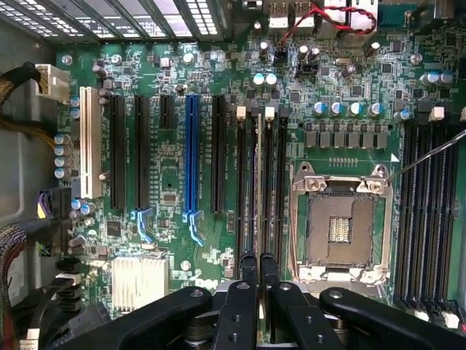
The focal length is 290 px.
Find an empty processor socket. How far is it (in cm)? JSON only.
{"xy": [340, 230], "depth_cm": 22.1}
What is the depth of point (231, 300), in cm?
9.8
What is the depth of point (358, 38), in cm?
19.5
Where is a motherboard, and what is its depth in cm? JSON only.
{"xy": [167, 152], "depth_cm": 23.1}
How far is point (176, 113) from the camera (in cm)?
22.8
